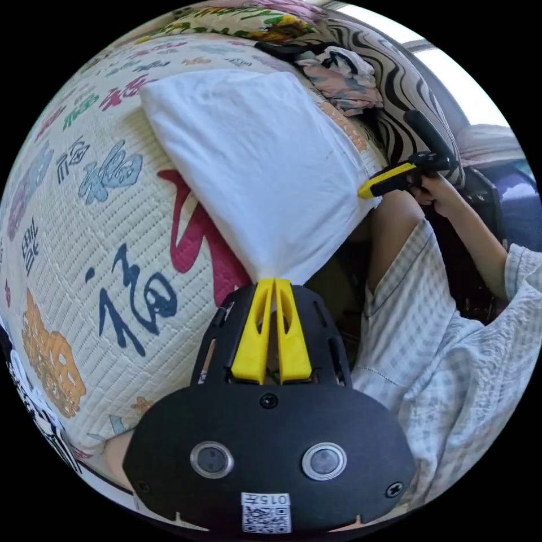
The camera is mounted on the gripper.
How far is the surface at <244, 410> from where the picture was taken? Use cm. Roughly is fine. Write numbers in words.
Four centimetres.

